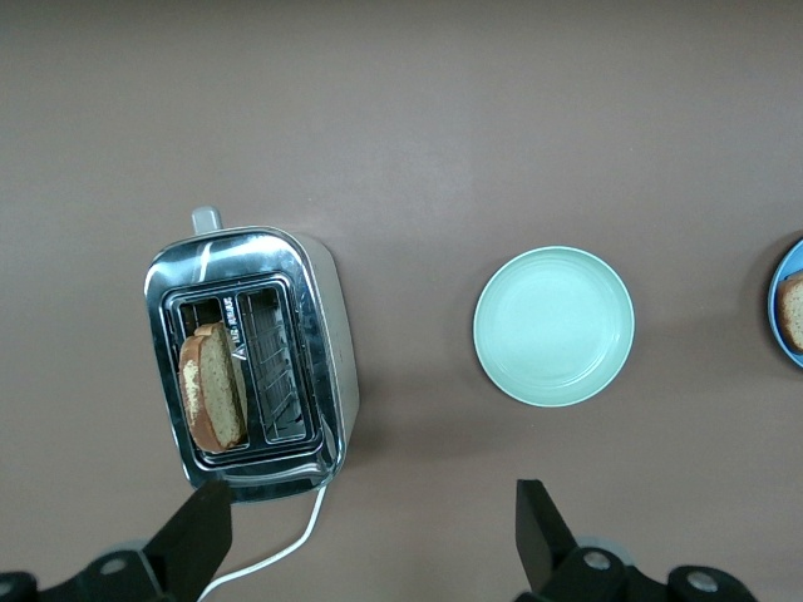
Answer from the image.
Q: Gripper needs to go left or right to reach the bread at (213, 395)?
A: left
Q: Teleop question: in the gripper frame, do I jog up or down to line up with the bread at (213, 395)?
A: down
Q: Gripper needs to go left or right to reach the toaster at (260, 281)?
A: left
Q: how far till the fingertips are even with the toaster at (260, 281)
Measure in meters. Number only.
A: 0.263
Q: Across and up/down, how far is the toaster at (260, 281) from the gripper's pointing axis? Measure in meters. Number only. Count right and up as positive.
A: [-0.116, 0.061]
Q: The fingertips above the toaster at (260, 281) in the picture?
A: No
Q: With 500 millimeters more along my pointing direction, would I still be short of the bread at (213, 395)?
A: No
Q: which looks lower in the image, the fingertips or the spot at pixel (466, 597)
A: The spot at pixel (466, 597)
